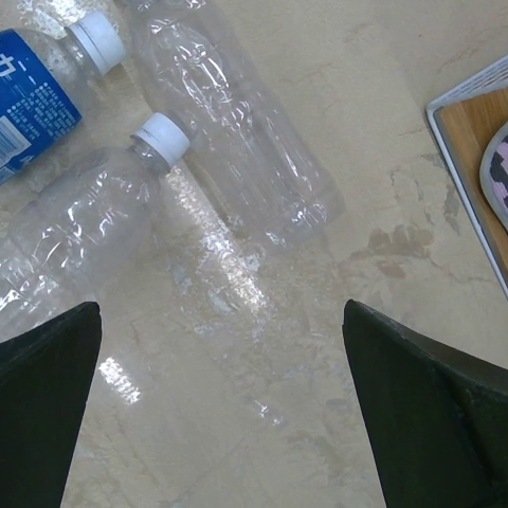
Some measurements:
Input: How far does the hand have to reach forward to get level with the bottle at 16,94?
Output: 12.3 cm.
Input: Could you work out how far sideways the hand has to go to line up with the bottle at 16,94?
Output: Left by 10.8 cm.
